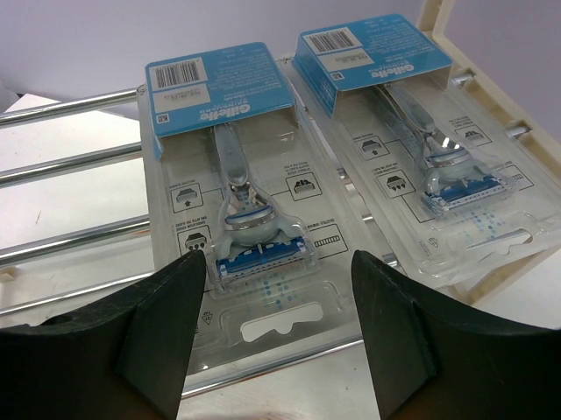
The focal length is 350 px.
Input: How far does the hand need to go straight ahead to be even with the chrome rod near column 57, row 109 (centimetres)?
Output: 12.5 cm
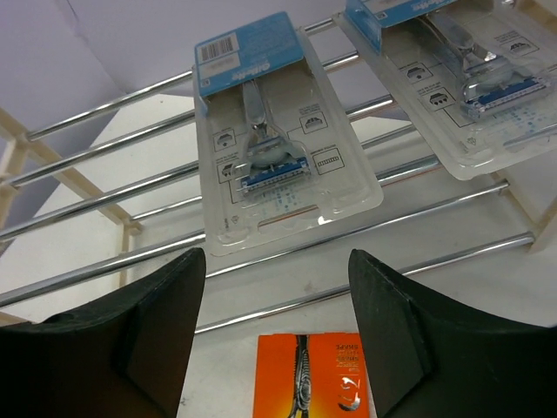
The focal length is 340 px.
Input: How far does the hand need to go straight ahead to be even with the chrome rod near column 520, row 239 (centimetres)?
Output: 10.2 cm
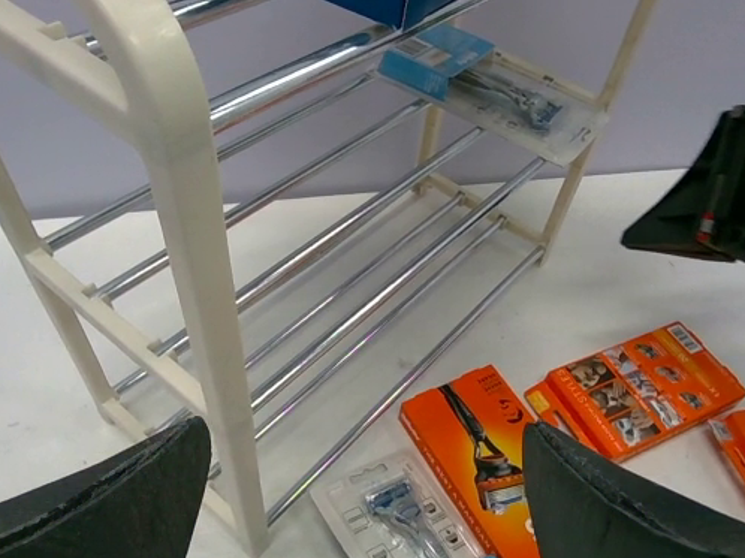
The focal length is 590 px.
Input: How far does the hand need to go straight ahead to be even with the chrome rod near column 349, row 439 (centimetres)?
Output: 18.9 cm
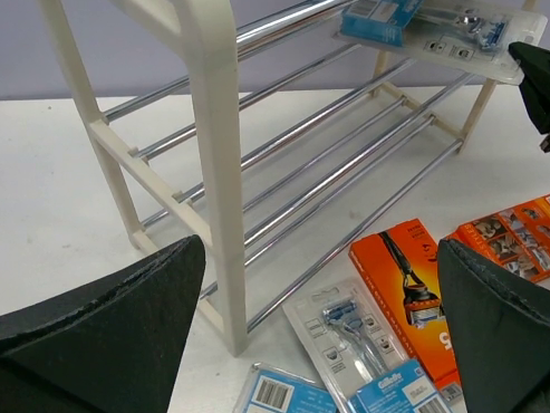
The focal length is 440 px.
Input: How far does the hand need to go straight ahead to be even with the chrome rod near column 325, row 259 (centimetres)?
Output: 19.3 cm
